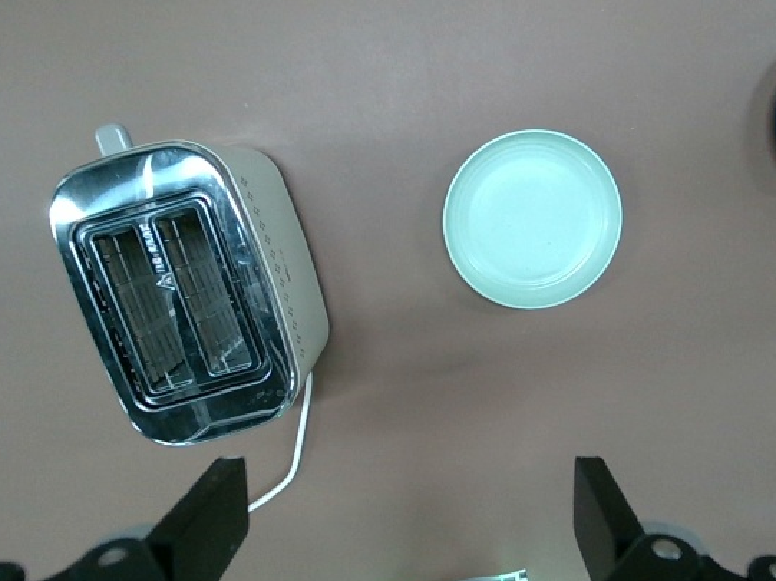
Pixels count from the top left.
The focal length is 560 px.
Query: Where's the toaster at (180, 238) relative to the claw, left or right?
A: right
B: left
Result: B
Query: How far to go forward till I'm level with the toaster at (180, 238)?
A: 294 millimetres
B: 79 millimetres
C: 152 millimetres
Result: A
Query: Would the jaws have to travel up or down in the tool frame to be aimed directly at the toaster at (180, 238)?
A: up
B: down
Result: A
